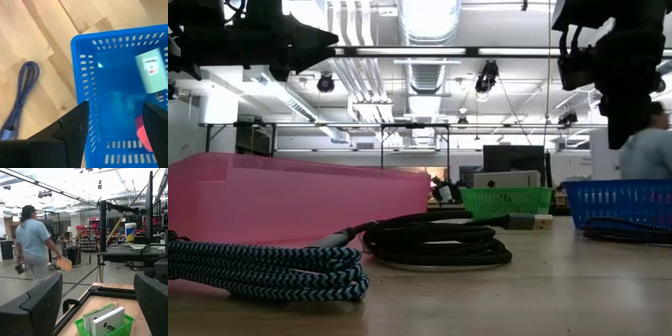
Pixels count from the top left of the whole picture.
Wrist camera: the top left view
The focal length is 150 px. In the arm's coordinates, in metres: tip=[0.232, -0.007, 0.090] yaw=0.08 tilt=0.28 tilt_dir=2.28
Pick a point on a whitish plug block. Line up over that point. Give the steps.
Whitish plug block: at (152, 70)
Going straight down, the gripper lands at: (124, 87)
Gap right in the picture ≈ 0.030 m
Gap up in the picture ≈ 0.026 m
Picture right, in the arm's axes = (cos(yaw), sin(yaw)) = (cos(0.08), sin(0.08)) = (0.997, 0.080)
Picture up, in the arm's axes = (-sin(yaw), cos(yaw)) = (-0.080, 0.997)
Move = gap right * picture right + gap up * picture up = 0.030 * (0.997, 0.080) + 0.026 * (-0.080, 0.997) = (0.028, 0.028) m
New position = tip + move = (0.232, -0.007) + (0.028, 0.028) = (0.260, 0.021) m
Distance to move = sqrt(0.028^2 + 0.028^2) = 0.040 m
Already lined up (within 0.02 m)? 0.040 >= 0.02, so no
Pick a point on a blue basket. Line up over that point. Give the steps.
Blue basket: at (86, 55)
Going straight down, the gripper lands at: (124, 87)
Gap right in the picture ≈ -0.043 m
Gap up in the picture ≈ 0.042 m
Picture right, in the arm's axes = (cos(yaw), sin(yaw)) = (cos(0.08), sin(0.08)) = (0.997, 0.080)
Picture up, in the arm's axes = (-sin(yaw), cos(yaw)) = (-0.080, 0.997)
Move = gap right * picture right + gap up * picture up = -0.043 * (0.997, 0.080) + 0.042 * (-0.080, 0.997) = (-0.046, 0.038) m
New position = tip + move = (0.232, -0.007) + (-0.046, 0.038) = (0.186, 0.031) m
Distance to move = sqrt((-0.046)^2 + 0.038^2) = 0.060 m
Already lined up (within 0.02 m)? 0.060 >= 0.02, so no
